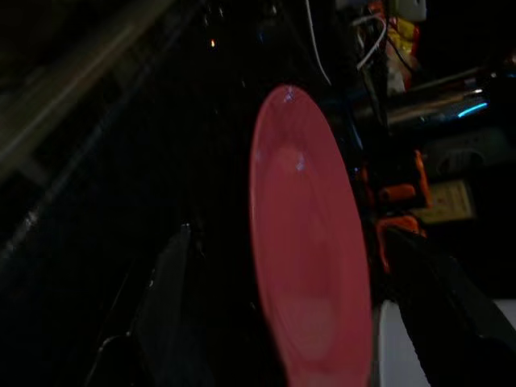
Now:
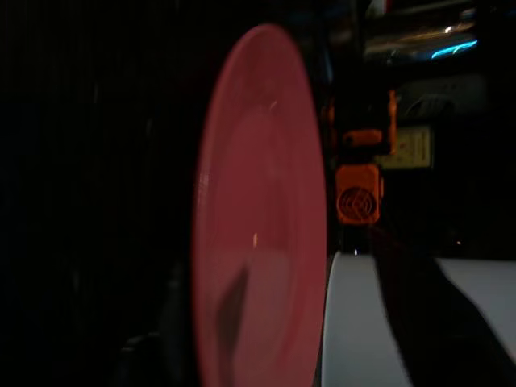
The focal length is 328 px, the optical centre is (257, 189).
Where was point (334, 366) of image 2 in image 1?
out of view
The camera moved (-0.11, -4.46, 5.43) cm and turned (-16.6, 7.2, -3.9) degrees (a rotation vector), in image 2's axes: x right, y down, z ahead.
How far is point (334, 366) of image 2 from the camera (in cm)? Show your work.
In image 1: out of view, so can't triangulate
Depth by eye ~ 27.5 cm
